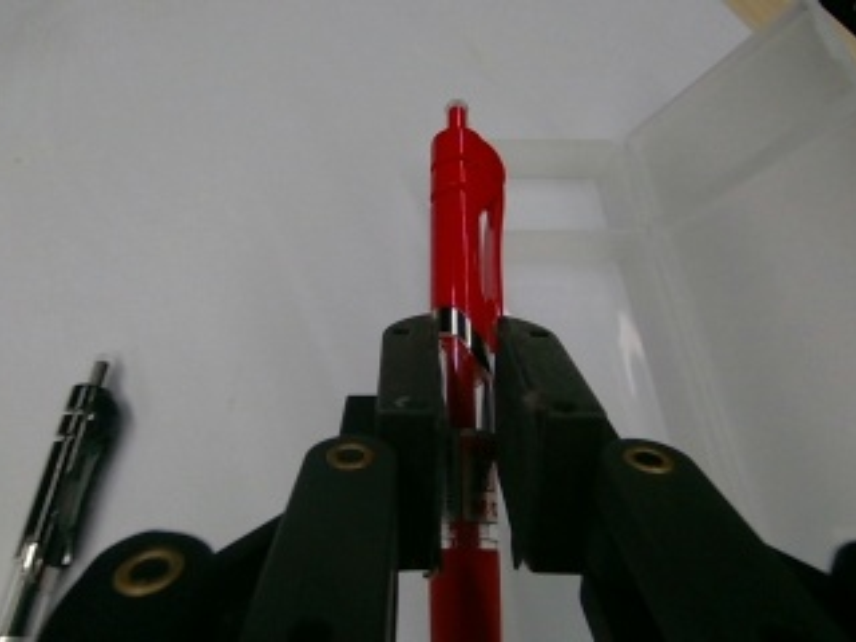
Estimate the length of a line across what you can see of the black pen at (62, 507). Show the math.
True size ≈ 1.3 cm
Edge pixels: (36, 497), (81, 514)
Size in the image = sqrt((81 - 36)^2 + (514 - 497)^2) = 48 px
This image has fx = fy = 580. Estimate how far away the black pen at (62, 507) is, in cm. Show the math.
Distance = focal length * true size / size in the image = 580 * 1.3 / 48 = 15.7 cm
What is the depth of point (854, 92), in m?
0.155
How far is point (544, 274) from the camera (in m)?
0.219
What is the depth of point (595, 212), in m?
0.235
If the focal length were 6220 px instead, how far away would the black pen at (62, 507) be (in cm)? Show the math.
Distance = focal length * true size / size in the image = 6220 * 1.3 / 48 = 168.5 cm
